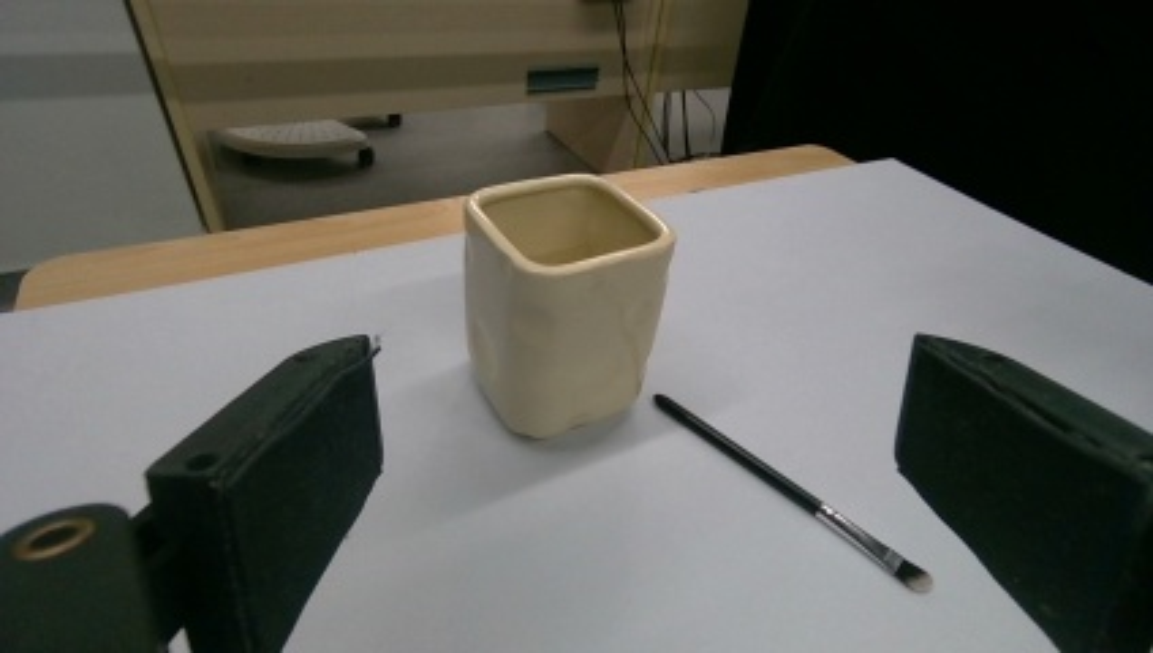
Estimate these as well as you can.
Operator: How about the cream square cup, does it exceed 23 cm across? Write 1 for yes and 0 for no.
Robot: 0
